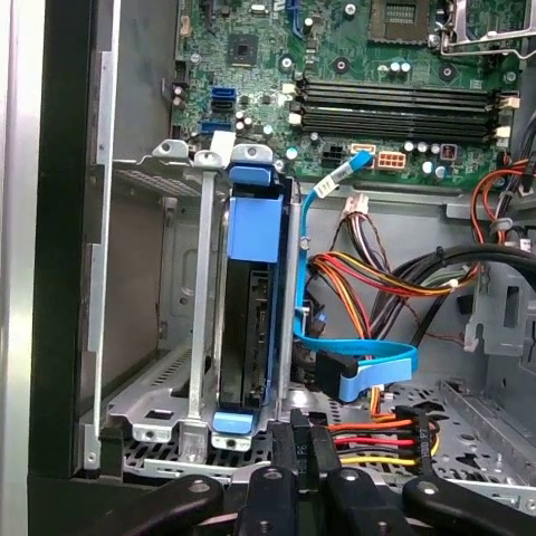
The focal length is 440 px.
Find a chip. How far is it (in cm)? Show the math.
Position in the image: (242, 53)
Edge pixels: (242, 35), (242, 66)
Size in the image = 66 − 35 = 31 px
True size ≈ 2.2 cm
Depth = focal length × true size / size in the image = 440 × 2.2 / 31 = 31.2 cm
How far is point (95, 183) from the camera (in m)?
0.179
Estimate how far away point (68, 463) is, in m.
0.181
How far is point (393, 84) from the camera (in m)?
0.314
